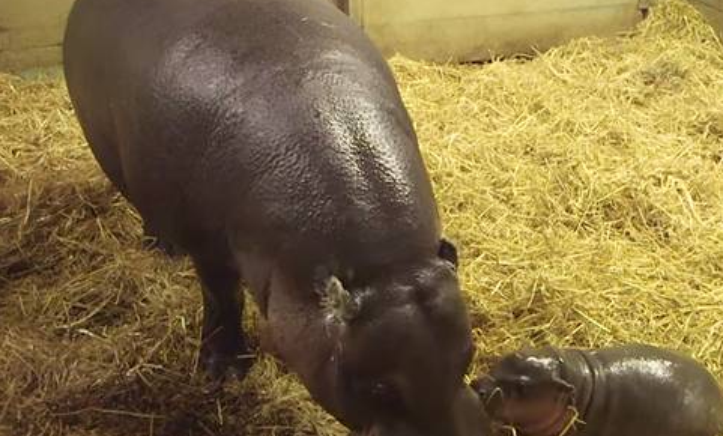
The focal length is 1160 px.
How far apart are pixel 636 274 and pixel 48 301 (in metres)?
1.84

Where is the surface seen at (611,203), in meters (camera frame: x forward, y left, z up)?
(4.24, -0.91, 0.05)

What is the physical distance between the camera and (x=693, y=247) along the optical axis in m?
3.91

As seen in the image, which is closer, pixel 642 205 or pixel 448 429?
pixel 448 429

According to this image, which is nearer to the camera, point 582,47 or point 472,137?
point 472,137

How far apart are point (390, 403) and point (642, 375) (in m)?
0.84

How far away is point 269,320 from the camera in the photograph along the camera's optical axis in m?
2.45

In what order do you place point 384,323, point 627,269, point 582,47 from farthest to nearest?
point 582,47 → point 627,269 → point 384,323

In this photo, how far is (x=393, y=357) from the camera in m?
2.21

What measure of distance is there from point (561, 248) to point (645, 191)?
602mm

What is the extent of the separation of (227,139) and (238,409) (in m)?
0.77

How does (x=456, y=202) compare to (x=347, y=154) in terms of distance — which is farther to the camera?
(x=456, y=202)

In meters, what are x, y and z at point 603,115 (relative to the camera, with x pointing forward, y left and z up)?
(5.11, -1.06, 0.45)

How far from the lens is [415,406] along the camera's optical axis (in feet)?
7.41

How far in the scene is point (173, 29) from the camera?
9.51 ft

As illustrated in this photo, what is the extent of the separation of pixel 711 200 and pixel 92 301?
7.44 ft

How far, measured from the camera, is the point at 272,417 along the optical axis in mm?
2941

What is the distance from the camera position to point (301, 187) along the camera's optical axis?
238 centimetres

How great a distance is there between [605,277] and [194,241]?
1.45 m

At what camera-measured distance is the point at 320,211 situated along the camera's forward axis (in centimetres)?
232

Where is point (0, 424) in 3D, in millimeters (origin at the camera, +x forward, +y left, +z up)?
(2878, 893, -512)

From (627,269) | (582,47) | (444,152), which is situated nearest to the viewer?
(627,269)

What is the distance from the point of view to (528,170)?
4.53m
